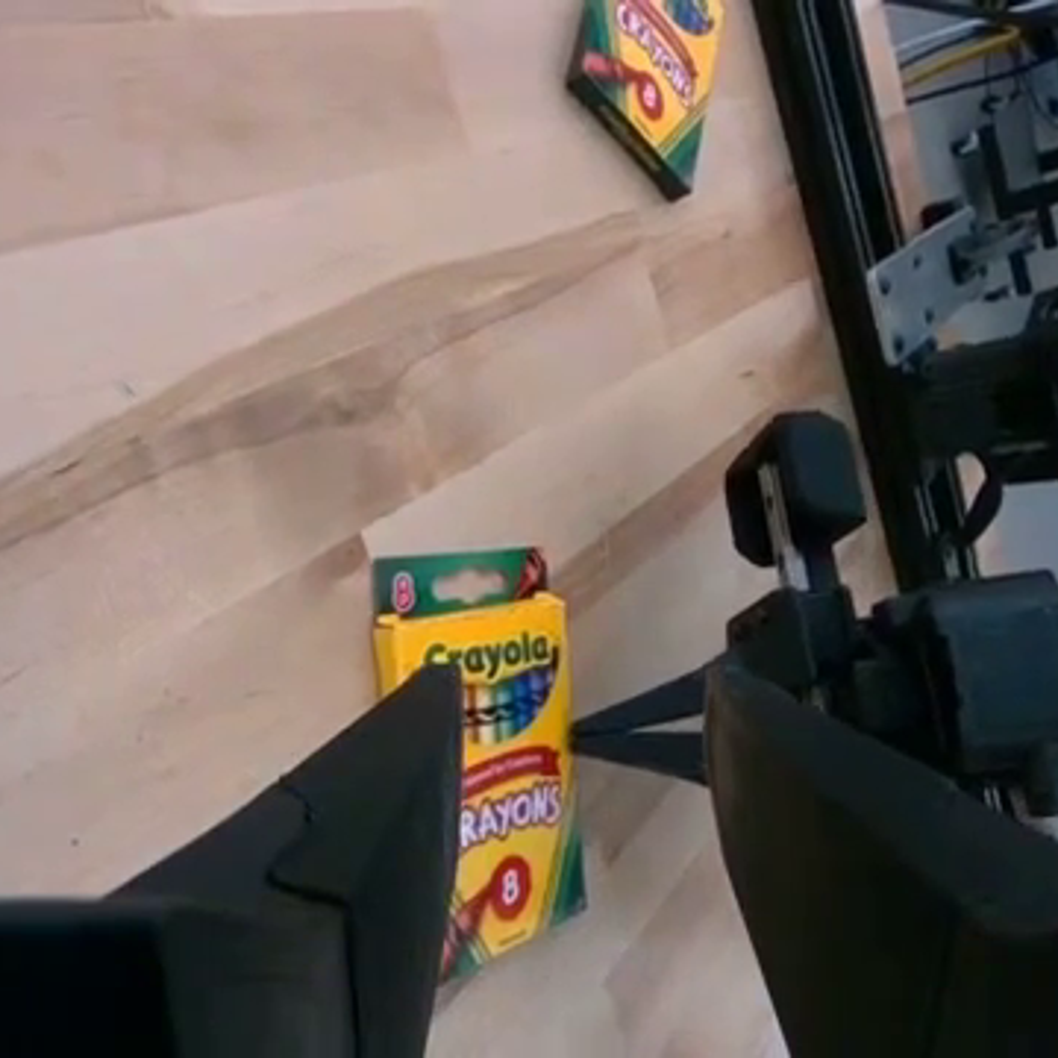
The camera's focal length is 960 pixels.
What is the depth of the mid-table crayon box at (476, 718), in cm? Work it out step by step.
Physical span ≈ 11.4 cm
Opposite edges: (464, 553), (494, 957)
Span in the image = √((494 - 464)² + (957 - 553)²) = 405 px
Distance from the camera = focal length × physical span / span in the image = 960 × 11.4 / 405 = 27.0 cm
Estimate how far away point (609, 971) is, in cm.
31.7
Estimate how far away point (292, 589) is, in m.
0.24
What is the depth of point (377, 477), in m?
0.26
